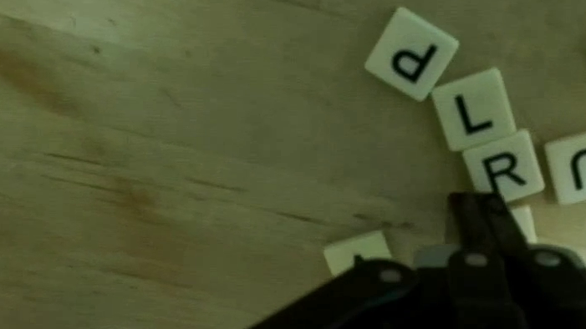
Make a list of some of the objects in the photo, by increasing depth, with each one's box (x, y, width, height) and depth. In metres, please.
- white letter tile: [365, 8, 94, 93]; 0.161 m
- white letter tile: [432, 68, 84, 84]; 0.165 m
- white letter tile: [463, 130, 82, 72]; 0.170 m

